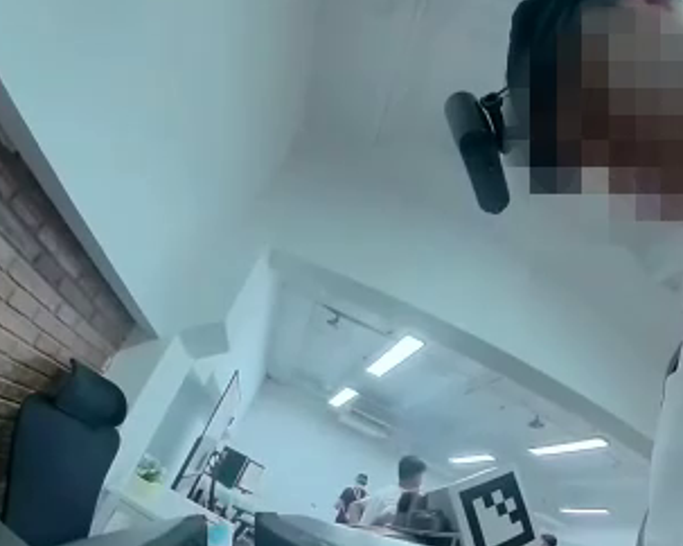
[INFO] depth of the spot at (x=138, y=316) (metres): 1.08
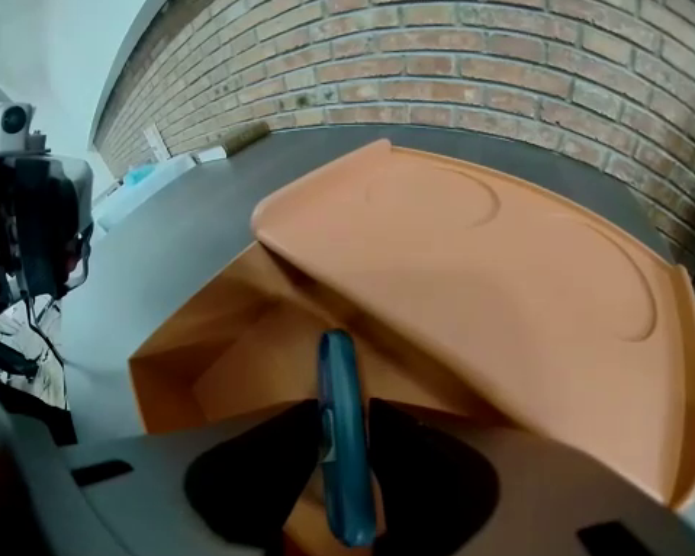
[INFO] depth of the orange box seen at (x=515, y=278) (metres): 0.08
